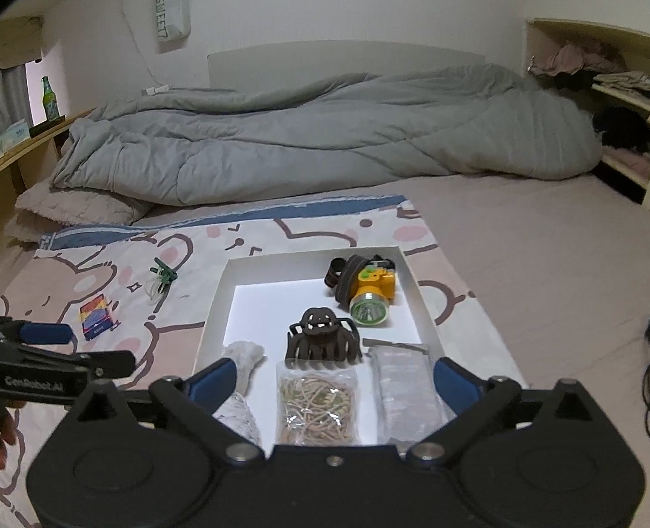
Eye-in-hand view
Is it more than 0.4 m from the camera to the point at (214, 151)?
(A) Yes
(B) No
A

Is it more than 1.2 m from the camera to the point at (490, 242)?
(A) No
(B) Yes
A

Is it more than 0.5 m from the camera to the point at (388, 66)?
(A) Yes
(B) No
A

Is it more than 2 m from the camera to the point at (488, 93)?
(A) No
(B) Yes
A

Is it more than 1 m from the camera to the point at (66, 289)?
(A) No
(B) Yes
A

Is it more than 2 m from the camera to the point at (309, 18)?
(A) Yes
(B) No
B

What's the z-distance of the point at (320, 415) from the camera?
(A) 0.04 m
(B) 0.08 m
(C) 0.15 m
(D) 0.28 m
D

